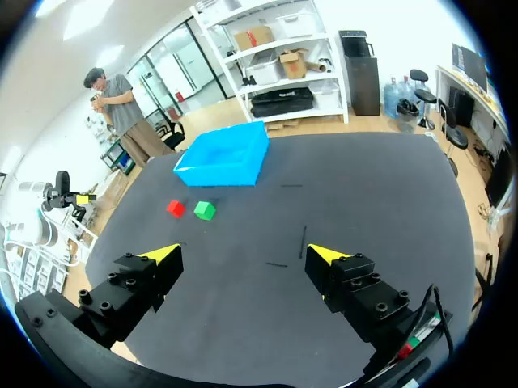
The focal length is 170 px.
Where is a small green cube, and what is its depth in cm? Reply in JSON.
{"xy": [205, 210], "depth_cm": 35.6}
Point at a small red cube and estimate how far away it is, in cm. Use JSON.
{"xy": [175, 208], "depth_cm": 40.2}
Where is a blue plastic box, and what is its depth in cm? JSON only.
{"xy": [225, 157], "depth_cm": 50.7}
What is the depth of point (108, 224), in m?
0.57
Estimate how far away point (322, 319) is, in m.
0.17
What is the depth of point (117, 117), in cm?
106.0
